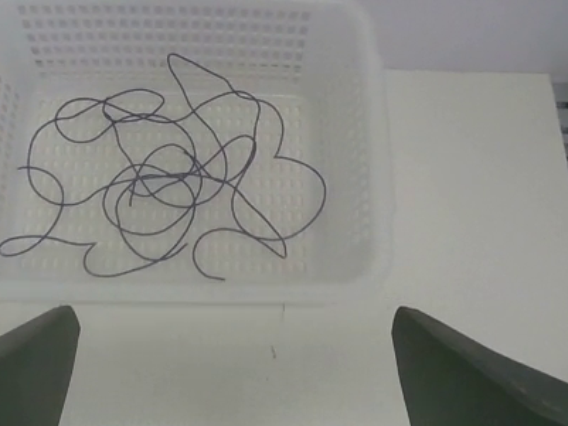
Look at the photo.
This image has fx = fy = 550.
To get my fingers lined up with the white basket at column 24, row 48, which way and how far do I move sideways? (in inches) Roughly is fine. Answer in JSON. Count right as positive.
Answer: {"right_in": -7}
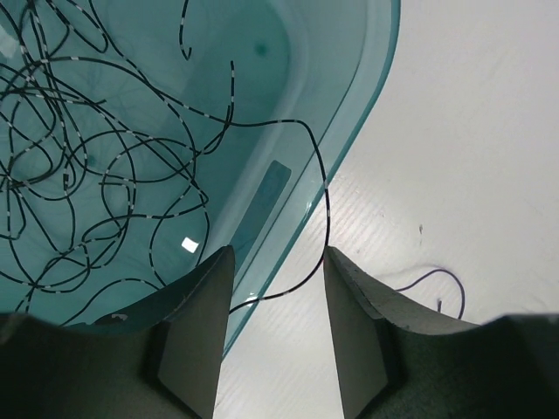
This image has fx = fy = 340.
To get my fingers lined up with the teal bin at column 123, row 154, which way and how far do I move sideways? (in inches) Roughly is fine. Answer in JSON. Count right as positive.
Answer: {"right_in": -4}
